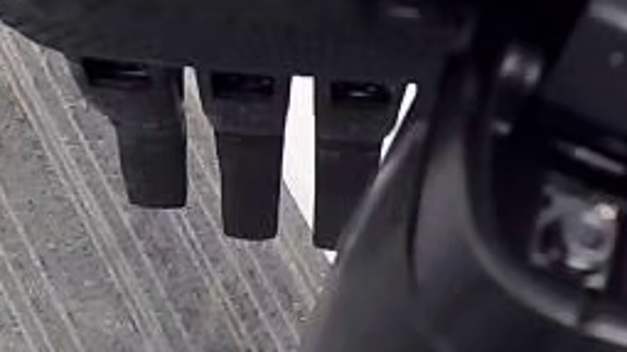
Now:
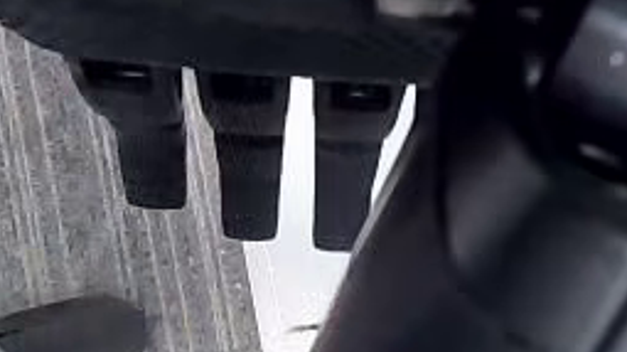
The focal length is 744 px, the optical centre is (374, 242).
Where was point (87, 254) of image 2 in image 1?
[204, 331]
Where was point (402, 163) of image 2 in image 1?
on the gripper
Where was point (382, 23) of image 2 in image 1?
on the gripper
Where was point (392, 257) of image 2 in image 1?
on the gripper
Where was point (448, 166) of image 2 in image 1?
on the gripper
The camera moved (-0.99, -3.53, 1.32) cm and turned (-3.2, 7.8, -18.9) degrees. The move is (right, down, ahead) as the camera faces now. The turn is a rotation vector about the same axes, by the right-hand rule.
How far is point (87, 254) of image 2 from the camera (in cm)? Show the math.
Same point in image 1: (204, 331)
Lens distortion: small
Without the rotation = (204, 331) rotated by (3.2, -7.8, 18.9) degrees = (82, 214)
Shift in y = 214 - 254 = -40 px
Pixels from centre = 214 - 242 = -28 px
Depth = (focal length · move down - pixels from centre · move ahead) / shift = (744 · (-3.53) - (-28) · 1.32) / (-40) = (-2626.32 - (-36.96)) / (-40) = -2589.36 / (-40) = 64.7 cm
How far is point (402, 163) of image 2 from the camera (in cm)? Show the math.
Same point in image 1: it moves with the camera, so can't triangulate
Depth by eye ≈ 6.1 cm
